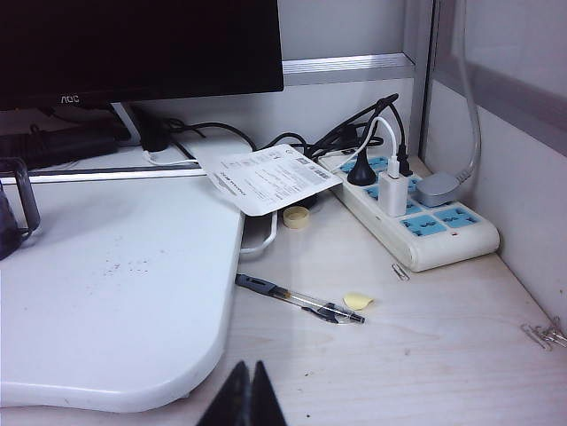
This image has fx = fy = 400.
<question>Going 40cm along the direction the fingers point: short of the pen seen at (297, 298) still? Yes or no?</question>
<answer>No.</answer>
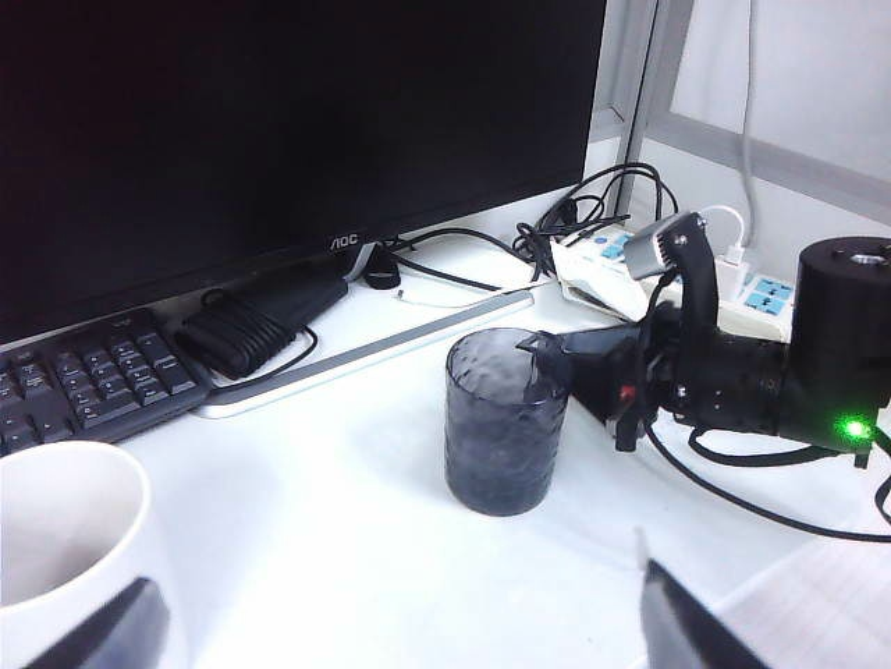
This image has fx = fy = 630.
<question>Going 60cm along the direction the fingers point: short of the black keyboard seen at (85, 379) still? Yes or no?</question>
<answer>No.</answer>
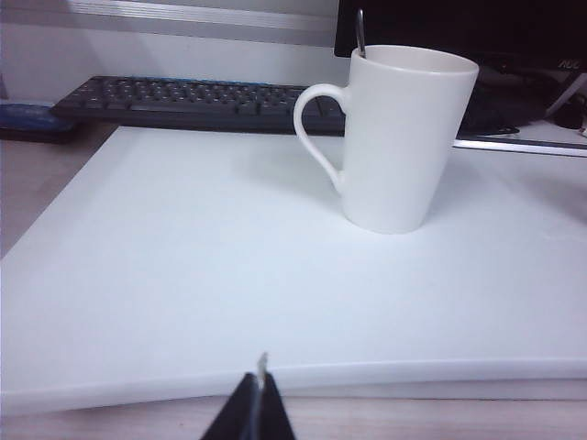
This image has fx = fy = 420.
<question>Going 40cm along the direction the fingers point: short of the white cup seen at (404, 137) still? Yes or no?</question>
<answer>No.</answer>
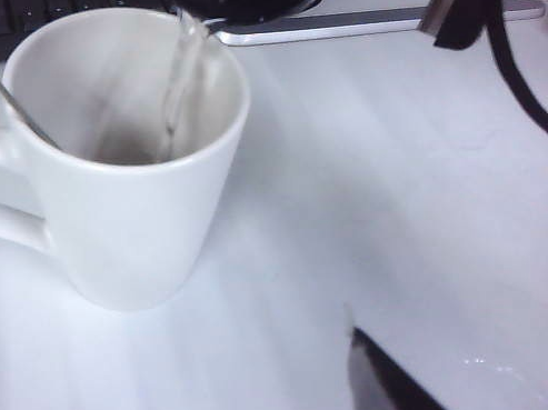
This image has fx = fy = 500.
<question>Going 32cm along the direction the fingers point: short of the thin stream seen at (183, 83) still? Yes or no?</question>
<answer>No.</answer>
